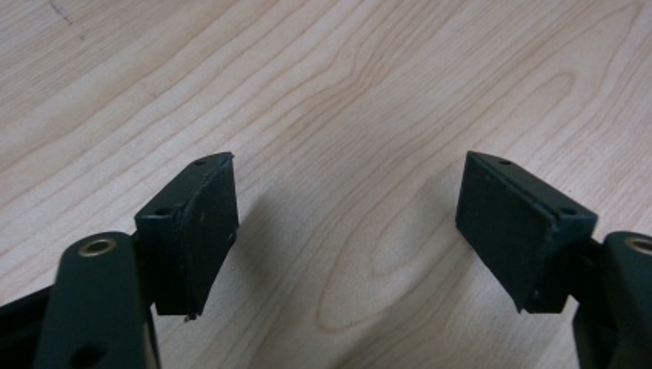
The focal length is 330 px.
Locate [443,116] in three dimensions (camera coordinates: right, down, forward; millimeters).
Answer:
(42, -24, 119)

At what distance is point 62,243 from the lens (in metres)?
0.11

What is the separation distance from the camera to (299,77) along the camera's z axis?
12.7 cm

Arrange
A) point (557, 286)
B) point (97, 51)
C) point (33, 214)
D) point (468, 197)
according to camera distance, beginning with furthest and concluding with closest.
point (97, 51) > point (33, 214) > point (468, 197) > point (557, 286)

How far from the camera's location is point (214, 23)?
0.452ft

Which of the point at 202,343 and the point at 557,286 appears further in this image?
the point at 202,343

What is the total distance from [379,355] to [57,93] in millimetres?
149

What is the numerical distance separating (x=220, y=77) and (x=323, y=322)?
0.314 ft

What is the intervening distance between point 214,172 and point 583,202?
0.368 feet

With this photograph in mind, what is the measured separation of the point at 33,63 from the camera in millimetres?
134

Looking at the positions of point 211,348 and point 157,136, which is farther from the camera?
point 157,136

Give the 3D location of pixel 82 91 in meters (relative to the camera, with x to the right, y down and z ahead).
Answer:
(-0.094, -0.036, 0.128)

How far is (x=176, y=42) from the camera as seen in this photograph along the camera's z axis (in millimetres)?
135

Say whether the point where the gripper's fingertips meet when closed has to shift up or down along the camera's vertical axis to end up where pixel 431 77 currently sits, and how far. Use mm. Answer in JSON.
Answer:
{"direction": "up", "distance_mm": 35}

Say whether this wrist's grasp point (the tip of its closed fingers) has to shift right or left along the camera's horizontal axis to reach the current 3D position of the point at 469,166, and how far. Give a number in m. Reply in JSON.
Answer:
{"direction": "right", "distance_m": 0.033}

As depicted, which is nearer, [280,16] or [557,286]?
[557,286]

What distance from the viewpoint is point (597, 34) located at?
0.13 metres

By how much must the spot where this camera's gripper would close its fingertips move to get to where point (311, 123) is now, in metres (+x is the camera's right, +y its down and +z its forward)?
(-0.010, -0.017, 0.012)

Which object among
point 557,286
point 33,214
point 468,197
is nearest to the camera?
point 557,286

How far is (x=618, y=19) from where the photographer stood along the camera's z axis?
5.17 inches

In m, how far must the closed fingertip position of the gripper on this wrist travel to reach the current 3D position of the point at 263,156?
0.03

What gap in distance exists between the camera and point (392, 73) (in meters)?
0.13

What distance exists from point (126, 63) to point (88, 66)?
1.5 centimetres

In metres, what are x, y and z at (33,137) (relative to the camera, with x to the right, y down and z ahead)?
(-0.107, -0.017, 0.121)

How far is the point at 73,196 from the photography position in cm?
11.2

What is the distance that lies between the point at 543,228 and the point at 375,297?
0.164 feet
